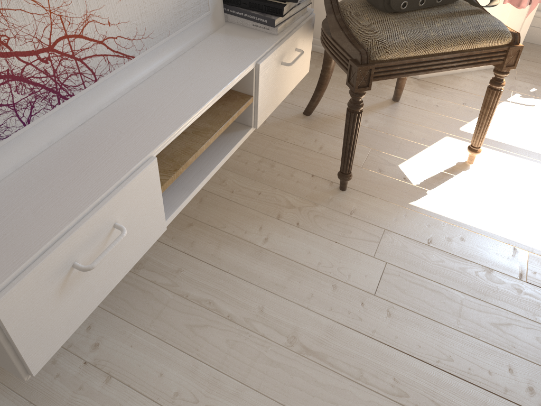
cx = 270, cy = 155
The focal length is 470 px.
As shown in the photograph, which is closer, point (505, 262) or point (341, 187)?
point (505, 262)

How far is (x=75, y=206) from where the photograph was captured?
72 centimetres

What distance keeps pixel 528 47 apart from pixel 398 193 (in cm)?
136

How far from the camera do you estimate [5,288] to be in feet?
2.01

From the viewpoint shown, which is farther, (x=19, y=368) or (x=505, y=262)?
(x=505, y=262)

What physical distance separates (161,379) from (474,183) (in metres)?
1.08

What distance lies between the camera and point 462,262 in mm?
1232

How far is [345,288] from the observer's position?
115 centimetres

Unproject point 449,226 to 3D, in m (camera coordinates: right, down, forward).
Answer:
(0.51, 0.20, 1.33)

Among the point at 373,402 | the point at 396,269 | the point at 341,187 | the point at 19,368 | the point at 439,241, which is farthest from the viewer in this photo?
the point at 341,187

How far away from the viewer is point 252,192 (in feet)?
4.58

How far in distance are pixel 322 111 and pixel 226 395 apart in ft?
3.53

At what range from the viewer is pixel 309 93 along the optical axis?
1.85 m

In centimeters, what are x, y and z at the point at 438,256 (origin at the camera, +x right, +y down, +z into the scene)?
(45, 27, 124)

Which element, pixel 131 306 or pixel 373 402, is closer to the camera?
pixel 373 402

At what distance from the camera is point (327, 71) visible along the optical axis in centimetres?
156

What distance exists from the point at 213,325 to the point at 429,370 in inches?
18.9

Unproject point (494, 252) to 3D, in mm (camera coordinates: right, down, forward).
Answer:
(606, 262, 1263)

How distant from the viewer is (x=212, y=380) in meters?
0.96

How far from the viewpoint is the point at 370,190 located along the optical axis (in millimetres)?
1431

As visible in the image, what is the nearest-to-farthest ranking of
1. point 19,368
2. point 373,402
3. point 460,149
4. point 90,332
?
point 19,368 → point 373,402 → point 90,332 → point 460,149

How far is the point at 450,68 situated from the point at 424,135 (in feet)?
1.42

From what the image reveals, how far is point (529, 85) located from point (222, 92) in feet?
5.11
